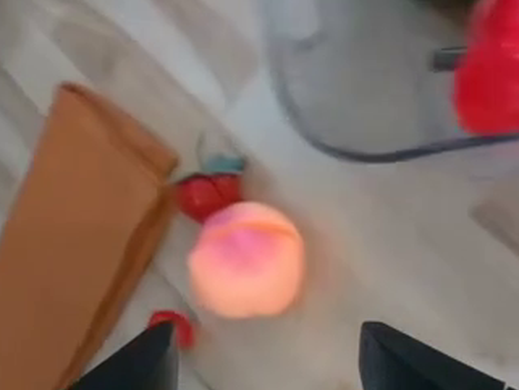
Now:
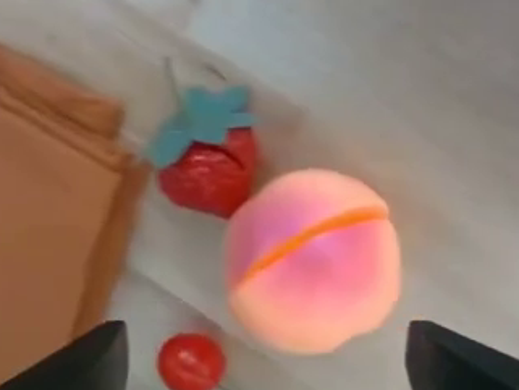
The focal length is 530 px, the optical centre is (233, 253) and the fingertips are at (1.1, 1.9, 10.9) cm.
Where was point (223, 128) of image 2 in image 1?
[219, 172]
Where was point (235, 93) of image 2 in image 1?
[238, 159]
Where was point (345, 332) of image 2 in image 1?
[246, 302]
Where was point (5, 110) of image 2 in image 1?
[112, 146]
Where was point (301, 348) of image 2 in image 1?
[220, 311]
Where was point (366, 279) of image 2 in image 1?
[263, 265]
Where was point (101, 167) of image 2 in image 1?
[152, 186]
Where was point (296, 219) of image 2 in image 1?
[231, 218]
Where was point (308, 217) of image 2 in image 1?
[237, 218]
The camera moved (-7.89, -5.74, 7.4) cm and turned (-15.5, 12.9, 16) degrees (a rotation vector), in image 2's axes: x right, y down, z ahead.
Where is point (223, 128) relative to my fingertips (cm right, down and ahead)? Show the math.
Match in image 1: (219, 172)
Lens distortion: small
Corrected for the turn = (219, 172) rotated by (15.5, -12.9, -16) degrees = (45, 36)
Parallax in x = 45 - 223 = -178 px
Pixels from centre = 45 - 233 = -188 px
Depth = (focal length * move right - pixels from centre * move ahead) / parallax = (530 * (-7.89) - (-188) * 7.4) / (-178) = (-4181.7 - (-1391.2)) / (-178) = -2790.5 / (-178) = 15.7 cm
Right of the camera = (x - centre x) * depth / focal length = (223 - 233) * 15.7 / 530 = -0.3 cm
Down from the camera = (y - centre y) * depth / focal length = (128 - 253) * 15.7 / 530 = -3.7 cm
Offset = (right, down, depth) - fingertips = (-0.3, -3.7, 15.7) - (1.1, 1.9, 10.9) = (-1.4, -5.6, 4.8) cm
Would the fingertips close on that exact spot? no
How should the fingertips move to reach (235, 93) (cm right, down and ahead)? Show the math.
Match in image 1: (238, 159)
Lens distortion: small
Corrected for the turn = (238, 159) rotated by (15.5, -12.9, -16) degrees = (61, 16)
Parallax in x = 61 - 235 = -174 px
Pixels from centre = 61 - 233 = -172 px
Depth = (focal length * move right - pixels from centre * move ahead) / parallax = (530 * (-7.89) - (-172) * 7.4) / (-174) = (-4181.7 - (-1272.8)) / (-174) = -2908.9 / (-174) = 16.7 cm
Right of the camera = (x - centre x) * depth / focal length = (235 - 233) * 16.7 / 530 = 0.1 cm
Down from the camera = (y - centre y) * depth / focal length = (93 - 253) * 16.7 / 530 = -5.0 cm
Offset = (right, down, depth) - fingertips = (0.1, -5.0, 16.7) - (1.1, 1.9, 10.9) = (-1.0, -6.9, 5.8) cm
Would the fingertips close on that exact spot? no
